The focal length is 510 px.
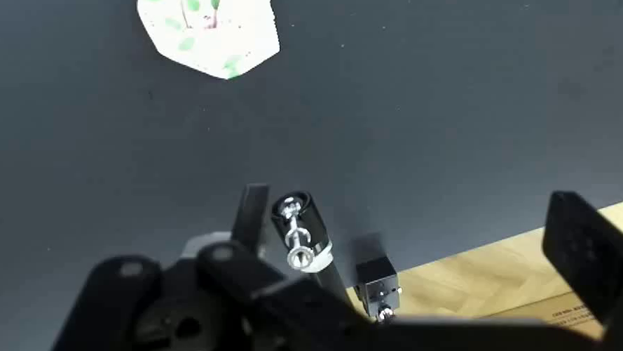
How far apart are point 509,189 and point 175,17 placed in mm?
481

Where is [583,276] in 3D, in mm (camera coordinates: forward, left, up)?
(140, -73, -27)

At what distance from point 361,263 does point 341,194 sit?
121 mm

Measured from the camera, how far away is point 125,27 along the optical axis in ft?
1.459

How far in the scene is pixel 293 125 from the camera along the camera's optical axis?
543mm

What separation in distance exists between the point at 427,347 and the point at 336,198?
52.3 cm

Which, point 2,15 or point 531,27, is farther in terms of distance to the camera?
point 531,27

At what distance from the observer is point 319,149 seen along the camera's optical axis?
56.8 cm

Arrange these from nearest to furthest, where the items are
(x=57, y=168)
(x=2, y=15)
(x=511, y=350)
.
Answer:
(x=511, y=350) < (x=2, y=15) < (x=57, y=168)

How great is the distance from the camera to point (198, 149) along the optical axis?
0.528 m

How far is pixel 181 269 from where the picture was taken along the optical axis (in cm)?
11.9

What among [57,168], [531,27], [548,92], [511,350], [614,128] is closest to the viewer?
[511,350]

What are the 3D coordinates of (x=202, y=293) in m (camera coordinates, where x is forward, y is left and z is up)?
(0.113, 0.024, -0.026)

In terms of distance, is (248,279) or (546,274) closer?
(248,279)

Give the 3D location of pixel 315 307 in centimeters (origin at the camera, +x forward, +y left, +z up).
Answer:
(9.2, -0.1, -2.3)

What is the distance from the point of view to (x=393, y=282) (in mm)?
671

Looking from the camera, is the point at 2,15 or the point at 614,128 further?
the point at 614,128

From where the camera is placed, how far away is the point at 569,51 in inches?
23.21

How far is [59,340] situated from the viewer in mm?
89

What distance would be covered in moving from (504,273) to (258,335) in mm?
2104

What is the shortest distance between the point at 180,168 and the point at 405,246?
0.319 metres

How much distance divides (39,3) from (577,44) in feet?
1.832

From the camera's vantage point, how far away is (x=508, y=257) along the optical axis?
198.2 cm
